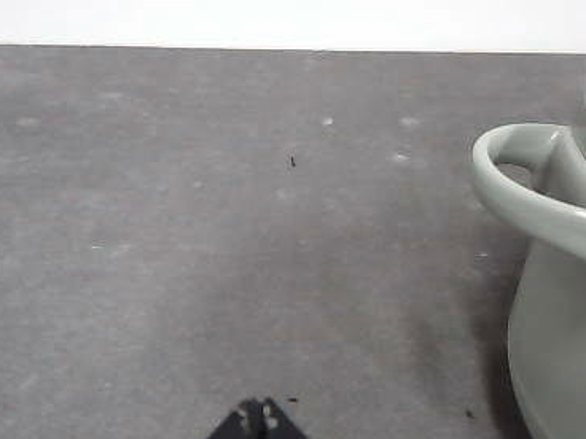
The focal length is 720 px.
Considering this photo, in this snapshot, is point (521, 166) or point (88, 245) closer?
point (521, 166)

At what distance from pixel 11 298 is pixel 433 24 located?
56.0 cm

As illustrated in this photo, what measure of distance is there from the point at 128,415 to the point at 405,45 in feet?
1.934

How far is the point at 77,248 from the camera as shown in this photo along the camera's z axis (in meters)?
0.407

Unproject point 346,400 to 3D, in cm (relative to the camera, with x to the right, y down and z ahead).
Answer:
(2.3, 7.8, 30.7)

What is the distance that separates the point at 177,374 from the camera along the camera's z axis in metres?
0.316

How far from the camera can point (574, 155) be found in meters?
0.234

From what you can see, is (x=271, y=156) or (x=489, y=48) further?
(x=489, y=48)

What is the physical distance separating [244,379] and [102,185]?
218 mm

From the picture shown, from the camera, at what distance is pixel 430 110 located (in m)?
0.620

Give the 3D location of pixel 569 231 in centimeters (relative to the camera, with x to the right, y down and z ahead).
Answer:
(7.3, 0.3, 19.7)

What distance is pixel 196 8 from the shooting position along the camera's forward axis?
29.67 inches

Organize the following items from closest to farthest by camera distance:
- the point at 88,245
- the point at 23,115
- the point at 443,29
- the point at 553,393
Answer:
the point at 553,393 < the point at 88,245 < the point at 23,115 < the point at 443,29

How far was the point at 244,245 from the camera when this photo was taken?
417mm

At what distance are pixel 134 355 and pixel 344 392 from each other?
0.098 m

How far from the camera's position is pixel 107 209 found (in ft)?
1.483

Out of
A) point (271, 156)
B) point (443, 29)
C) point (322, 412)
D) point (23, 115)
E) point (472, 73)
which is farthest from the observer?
point (443, 29)

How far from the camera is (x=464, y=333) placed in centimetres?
35.2

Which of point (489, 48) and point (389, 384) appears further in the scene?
point (489, 48)

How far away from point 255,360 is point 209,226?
0.128m

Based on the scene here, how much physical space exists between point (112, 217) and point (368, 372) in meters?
0.200

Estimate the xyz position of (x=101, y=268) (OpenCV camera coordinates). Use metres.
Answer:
(-0.105, 0.027, 0.391)

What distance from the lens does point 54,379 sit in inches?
12.22
